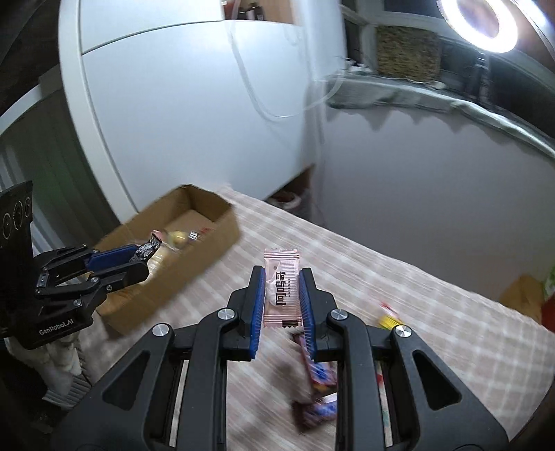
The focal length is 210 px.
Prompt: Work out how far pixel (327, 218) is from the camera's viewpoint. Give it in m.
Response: 0.911

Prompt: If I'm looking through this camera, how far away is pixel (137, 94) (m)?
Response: 0.263

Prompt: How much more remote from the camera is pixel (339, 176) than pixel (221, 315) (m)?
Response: 0.681

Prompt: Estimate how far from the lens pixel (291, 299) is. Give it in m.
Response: 0.113

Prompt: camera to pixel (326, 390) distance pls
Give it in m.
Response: 0.147

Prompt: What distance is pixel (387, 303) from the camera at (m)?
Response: 0.222

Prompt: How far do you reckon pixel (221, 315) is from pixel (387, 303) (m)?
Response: 0.223

